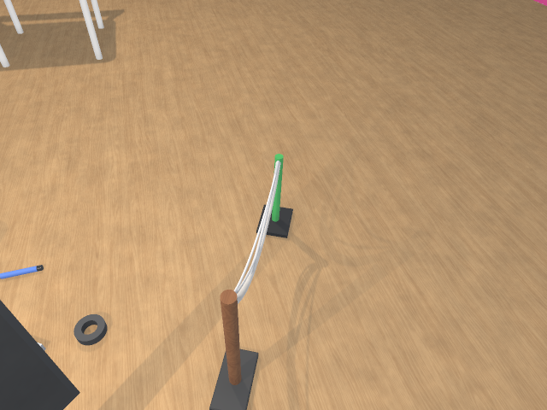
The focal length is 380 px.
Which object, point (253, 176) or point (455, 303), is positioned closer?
point (455, 303)

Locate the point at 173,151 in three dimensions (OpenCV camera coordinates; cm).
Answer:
(-33.1, -17.7, 127.1)

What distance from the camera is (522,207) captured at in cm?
114.4

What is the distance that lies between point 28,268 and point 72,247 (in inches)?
4.12

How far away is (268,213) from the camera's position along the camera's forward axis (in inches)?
33.72

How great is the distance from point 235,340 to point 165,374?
0.807ft

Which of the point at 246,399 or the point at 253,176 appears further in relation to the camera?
the point at 253,176

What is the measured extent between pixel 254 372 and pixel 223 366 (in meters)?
0.06

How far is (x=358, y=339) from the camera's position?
2.707 ft

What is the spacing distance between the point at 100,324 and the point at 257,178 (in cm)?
59.7

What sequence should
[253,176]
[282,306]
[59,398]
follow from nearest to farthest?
1. [59,398]
2. [282,306]
3. [253,176]

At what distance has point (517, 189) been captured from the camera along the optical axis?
3.943 ft

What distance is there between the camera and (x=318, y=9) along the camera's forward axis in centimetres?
233.0

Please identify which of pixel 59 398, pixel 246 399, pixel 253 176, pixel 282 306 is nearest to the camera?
pixel 59 398

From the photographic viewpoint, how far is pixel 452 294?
91.6cm

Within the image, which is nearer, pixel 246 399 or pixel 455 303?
pixel 246 399

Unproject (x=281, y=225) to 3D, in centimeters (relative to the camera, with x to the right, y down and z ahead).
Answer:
(2.2, 5.6, 103.2)

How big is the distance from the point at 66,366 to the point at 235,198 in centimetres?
58.0

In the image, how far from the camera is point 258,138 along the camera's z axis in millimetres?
1342

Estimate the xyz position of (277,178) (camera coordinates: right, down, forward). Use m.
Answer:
(0.009, -0.061, 0.894)

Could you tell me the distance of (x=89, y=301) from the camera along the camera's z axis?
86.5 centimetres

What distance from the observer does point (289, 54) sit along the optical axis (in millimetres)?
1855

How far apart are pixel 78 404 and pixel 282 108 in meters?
1.15
